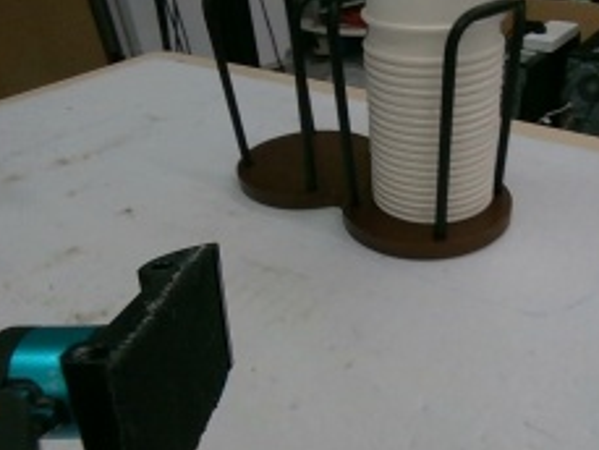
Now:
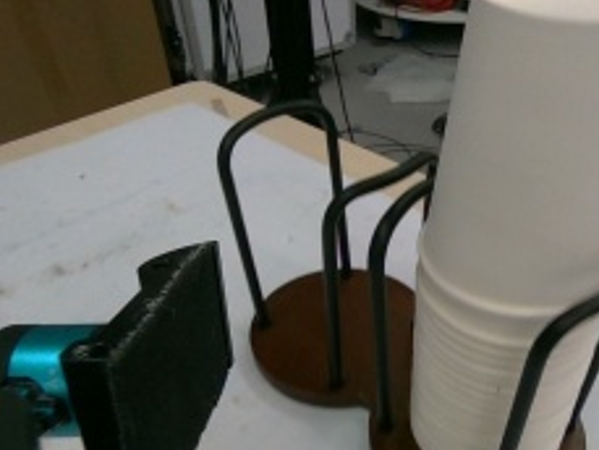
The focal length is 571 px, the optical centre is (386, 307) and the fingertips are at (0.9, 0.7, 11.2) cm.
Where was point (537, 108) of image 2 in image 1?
out of view
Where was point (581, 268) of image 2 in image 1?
out of view
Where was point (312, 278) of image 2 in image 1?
[286, 137]
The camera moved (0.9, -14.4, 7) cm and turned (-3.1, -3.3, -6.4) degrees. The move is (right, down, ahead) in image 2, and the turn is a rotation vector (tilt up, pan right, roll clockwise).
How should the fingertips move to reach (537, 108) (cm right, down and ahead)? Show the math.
In image 1: out of view, so can't triangulate
Estimated depth ≈ 15.2 cm
Right of the camera = (x − centre x) × depth / focal length = (537 − 386) × 15.2 / 571 = 4.0 cm
Down from the camera = (y − centre y) × depth / focal length = (108 − 307) × 15.2 / 571 = -5.3 cm
Offset = (right, down, depth) − fingertips = (4.0, -5.3, 15.2) − (0.9, 0.7, 11.2) = (3.1, -6.0, 4.0) cm
Would the fingertips close on that exact spot? no
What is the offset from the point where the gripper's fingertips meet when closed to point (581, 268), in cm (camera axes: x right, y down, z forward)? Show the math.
In image 1: out of view, so can't triangulate
Estimated depth ≈ 18.2 cm
Right of the camera = (x − centre x) × depth / focal length = (581 − 386) × 18.2 / 571 = 6.2 cm
Down from the camera = (y − centre y) × depth / focal length = (268 − 307) × 18.2 / 571 = -1.2 cm
Offset = (right, down, depth) − fingertips = (6.2, -1.2, 18.2) − (0.9, 0.7, 11.2) = (5.3, -1.9, 7.0) cm
Would the fingertips close on that exact spot? no
